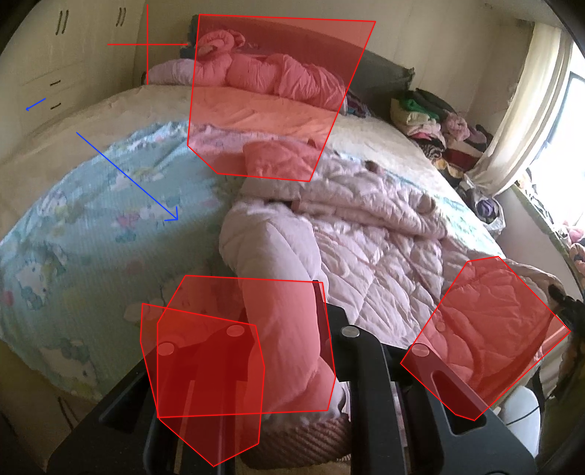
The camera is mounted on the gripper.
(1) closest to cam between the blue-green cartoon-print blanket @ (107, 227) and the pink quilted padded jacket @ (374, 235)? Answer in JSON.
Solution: {"value": "blue-green cartoon-print blanket"}
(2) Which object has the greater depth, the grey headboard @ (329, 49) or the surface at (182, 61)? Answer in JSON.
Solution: {"value": "grey headboard @ (329, 49)"}
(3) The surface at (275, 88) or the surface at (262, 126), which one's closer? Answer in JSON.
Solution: {"value": "surface at (262, 126)"}
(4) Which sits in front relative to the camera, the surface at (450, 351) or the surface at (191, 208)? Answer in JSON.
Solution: {"value": "surface at (450, 351)"}
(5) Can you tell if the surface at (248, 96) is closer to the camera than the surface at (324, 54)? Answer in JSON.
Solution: {"value": true}
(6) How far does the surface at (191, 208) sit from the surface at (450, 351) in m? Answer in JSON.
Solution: {"value_m": 0.445}
